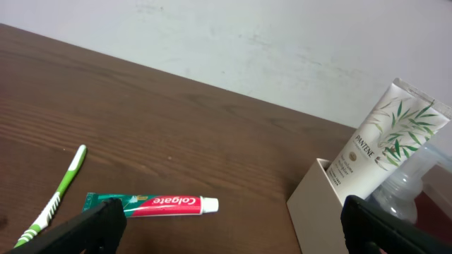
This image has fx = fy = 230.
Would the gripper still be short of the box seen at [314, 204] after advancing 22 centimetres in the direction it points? no
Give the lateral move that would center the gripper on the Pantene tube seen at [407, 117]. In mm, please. The TCP must translate sideways to align with the Pantene tube seen at [407, 117], by 165 millimetres right.
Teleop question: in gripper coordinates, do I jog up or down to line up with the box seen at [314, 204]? In the tool frame, the vertical direction toward the box seen at [314, 204] is down.
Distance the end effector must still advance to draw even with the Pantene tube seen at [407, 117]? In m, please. The fingertips would draw even with the Pantene tube seen at [407, 117] after a forward move of 0.12 metres.
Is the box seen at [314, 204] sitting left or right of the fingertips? Measured against the claw, the box seen at [314, 204] lies right.
